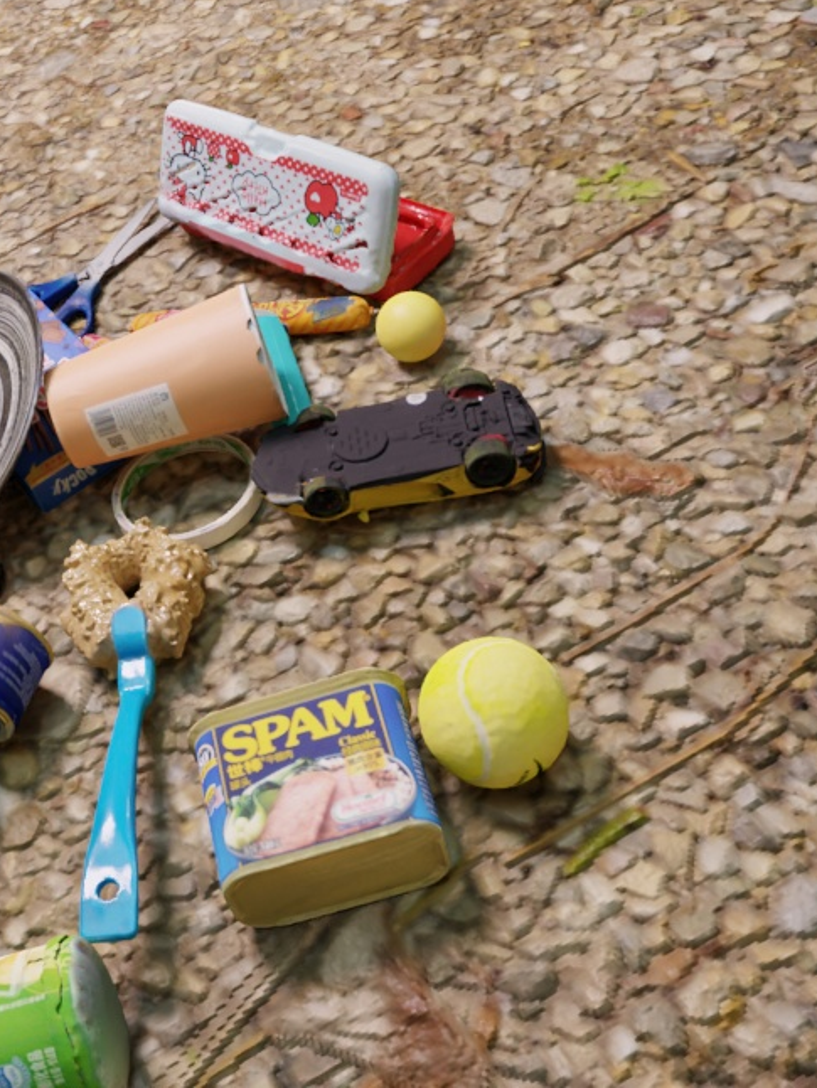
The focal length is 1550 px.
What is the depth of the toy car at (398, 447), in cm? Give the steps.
Endpoints: (252, 478), (539, 421)
Physical size ≈ 15.6 cm
Size in pixels = sqrt((539 - 252)^2 + (478 - 421)^2) = 293 px
Distance = focal length * physical size / size in pixels = 1550 * 15.6 / 293 = 82.5 cm
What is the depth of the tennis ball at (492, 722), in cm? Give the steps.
Endpoints: (492, 636), (492, 789)
Physical size ≈ 6.7 cm
Size in pixels = 789 - 636 = 153 px
Distance = focal length * physical size / size in pixels = 1550 * 6.7 / 153 = 67.9 cm
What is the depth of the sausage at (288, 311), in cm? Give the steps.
Endpoints: (127, 328), (373, 312)
Physical size ≈ 15.2 cm
Size in pixels = sqrt((373 - 127)^2 + (328 - 312)^2) = 247 px
Distance = focal length * physical size / size in pixels = 1550 * 15.2 / 247 = 95.4 cm
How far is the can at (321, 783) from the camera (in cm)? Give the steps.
Endpoints: (209, 831), (424, 769)
Physical size ≈ 9.8 cm
Size in pixels = sqrt((424 - 209)^2 + (831 - 769)^2) = 224 px
Distance = focal length * physical size / size in pixels = 1550 * 9.8 / 224 = 67.8 cm
